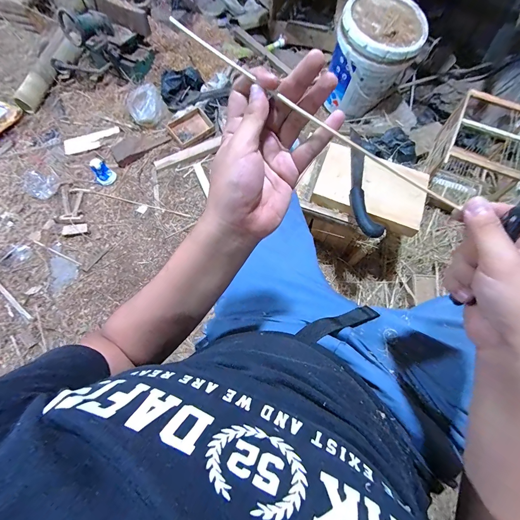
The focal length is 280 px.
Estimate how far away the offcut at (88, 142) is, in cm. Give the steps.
Opposite edges: (63, 147), (120, 132)
True size ~ 23.8 cm
Size in pixels = sqrt((120 - 63)**2 + (147 - 132)**2) = 59 px
Depth = focal length * true size / size in pixels = 280 * 23.8 / 59 = 112.9 cm
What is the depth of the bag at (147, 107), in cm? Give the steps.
Opposite edges: (147, 82), (147, 127)
True size ~ 18.4 cm
Size in pixels = 127 - 82 = 45 px
Depth = focal length * true size / size in pixels = 280 * 18.4 / 45 = 114.5 cm
